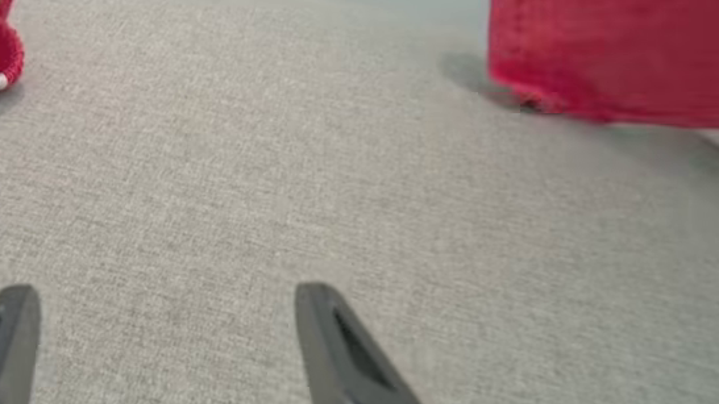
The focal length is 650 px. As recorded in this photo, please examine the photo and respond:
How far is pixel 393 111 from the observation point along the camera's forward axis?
1.020 ft

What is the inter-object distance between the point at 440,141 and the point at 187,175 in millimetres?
118

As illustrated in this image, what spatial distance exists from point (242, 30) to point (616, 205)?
0.639 feet

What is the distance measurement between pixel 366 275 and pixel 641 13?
18.4 cm

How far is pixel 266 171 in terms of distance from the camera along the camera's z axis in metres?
0.247

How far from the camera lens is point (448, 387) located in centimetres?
19.4

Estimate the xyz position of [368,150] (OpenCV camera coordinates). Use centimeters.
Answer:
(0.3, -2.1, 27.7)

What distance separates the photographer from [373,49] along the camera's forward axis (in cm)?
37.3

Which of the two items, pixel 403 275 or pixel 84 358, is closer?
pixel 84 358

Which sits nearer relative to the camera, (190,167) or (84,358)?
(84,358)

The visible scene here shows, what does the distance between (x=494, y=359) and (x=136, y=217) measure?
0.398 feet

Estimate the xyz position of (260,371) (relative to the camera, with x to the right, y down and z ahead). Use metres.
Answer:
(-0.027, 0.048, 0.177)

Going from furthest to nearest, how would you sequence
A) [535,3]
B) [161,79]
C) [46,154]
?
[535,3]
[161,79]
[46,154]

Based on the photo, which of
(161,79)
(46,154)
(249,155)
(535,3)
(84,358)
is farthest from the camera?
(535,3)

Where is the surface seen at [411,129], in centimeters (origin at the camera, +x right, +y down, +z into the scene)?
(2.1, -3.1, 30.1)

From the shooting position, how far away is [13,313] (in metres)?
0.085

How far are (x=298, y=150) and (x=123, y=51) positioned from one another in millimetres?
104

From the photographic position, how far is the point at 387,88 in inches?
12.94

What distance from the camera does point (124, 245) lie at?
19.6 cm

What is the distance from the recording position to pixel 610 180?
31.3cm

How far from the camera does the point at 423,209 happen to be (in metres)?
0.255

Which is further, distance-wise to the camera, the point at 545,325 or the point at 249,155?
the point at 249,155

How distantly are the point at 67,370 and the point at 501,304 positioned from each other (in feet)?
0.461
